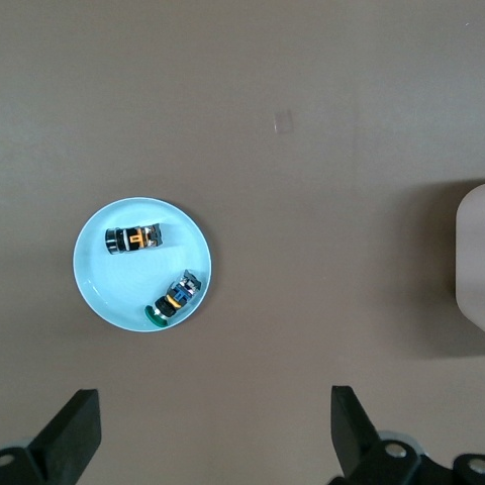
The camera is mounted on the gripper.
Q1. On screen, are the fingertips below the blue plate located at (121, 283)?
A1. yes

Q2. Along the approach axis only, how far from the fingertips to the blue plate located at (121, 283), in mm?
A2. 380 mm

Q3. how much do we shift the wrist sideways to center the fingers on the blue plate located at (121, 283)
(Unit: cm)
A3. left 15.9 cm

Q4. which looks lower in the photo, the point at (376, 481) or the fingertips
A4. the point at (376, 481)

